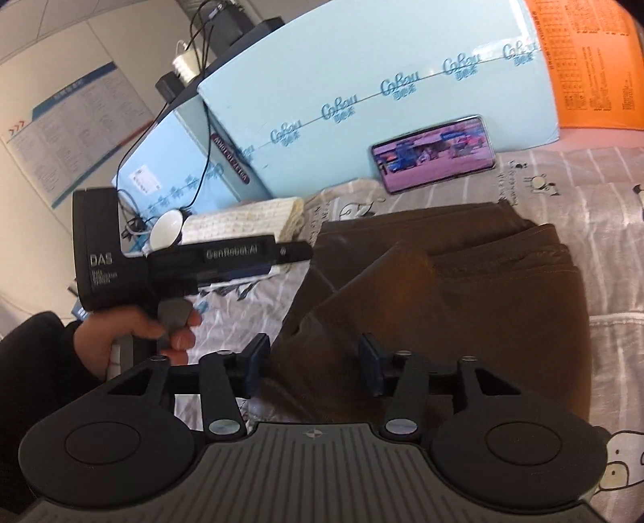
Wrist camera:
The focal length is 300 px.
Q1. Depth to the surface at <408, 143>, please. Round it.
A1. 36cm

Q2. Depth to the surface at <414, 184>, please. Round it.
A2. 39cm

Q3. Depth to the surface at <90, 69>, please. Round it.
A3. 154cm

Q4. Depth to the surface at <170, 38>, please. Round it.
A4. 214cm

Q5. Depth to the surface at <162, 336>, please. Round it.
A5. 19cm

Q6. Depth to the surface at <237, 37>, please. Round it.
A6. 36cm

